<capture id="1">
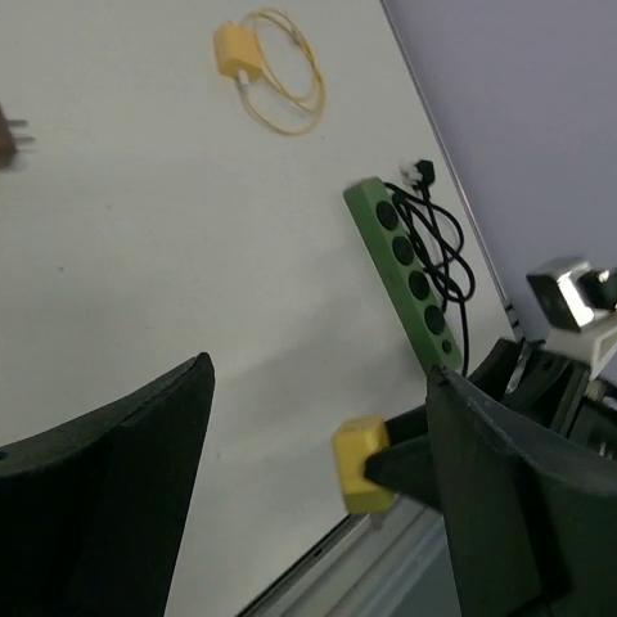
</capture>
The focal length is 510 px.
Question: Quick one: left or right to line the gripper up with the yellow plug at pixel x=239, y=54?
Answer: left

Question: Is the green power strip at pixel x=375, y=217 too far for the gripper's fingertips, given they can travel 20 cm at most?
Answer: Yes.

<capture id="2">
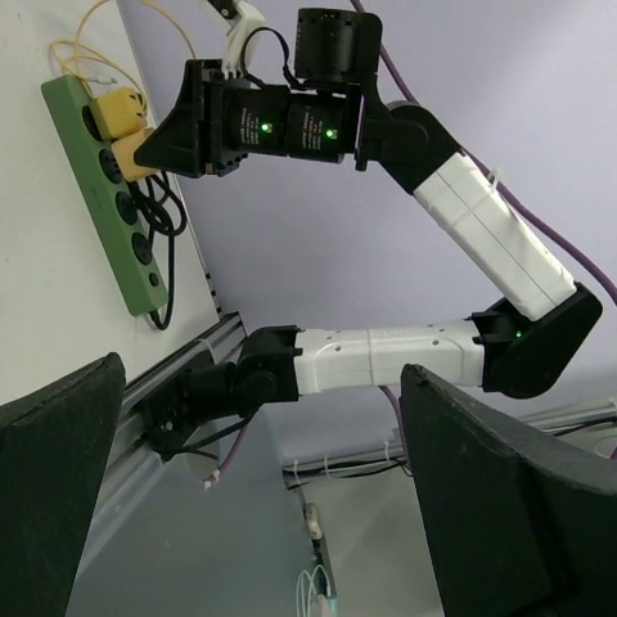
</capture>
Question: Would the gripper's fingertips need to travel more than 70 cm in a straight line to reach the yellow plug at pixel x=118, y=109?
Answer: No.

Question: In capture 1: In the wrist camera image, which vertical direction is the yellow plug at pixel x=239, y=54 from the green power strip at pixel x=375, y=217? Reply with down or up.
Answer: up

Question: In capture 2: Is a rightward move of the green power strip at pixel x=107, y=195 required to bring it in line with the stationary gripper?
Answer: Yes.

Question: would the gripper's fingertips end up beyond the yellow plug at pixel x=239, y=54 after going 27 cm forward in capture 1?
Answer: No.

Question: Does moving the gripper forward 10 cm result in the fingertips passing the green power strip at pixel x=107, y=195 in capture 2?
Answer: No.

